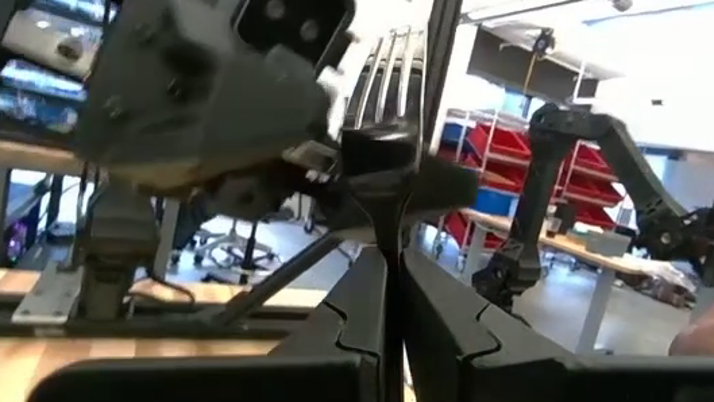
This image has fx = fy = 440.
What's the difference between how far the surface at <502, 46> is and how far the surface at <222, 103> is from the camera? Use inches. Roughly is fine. 198 inches.
